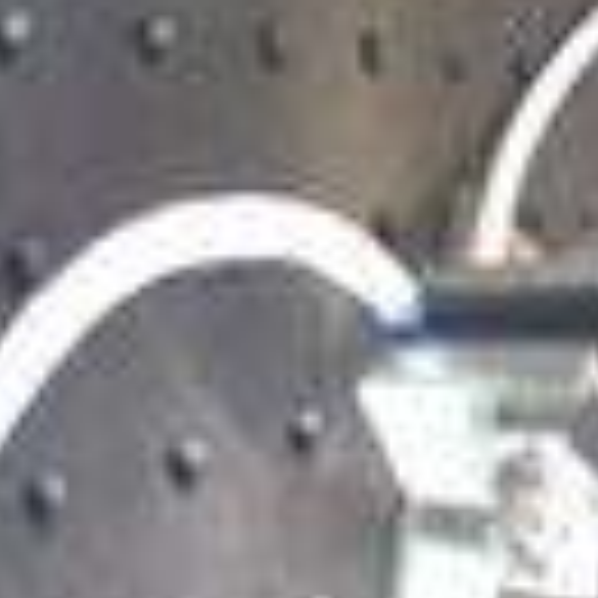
Of the point at (x=326, y=124) and the point at (x=105, y=418), which is a longer way from the camera? The point at (x=326, y=124).
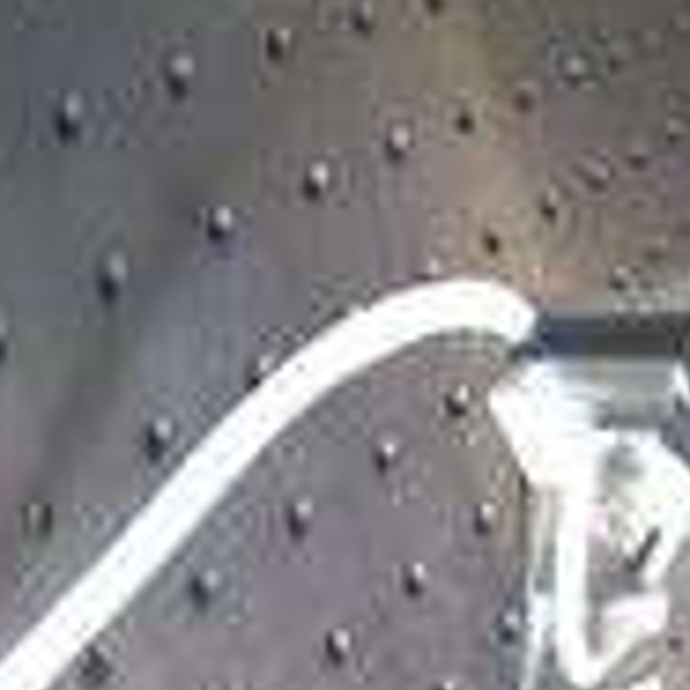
Of the point at (x=315, y=478) and the point at (x=493, y=441), which is a longer way from the camera? The point at (x=493, y=441).
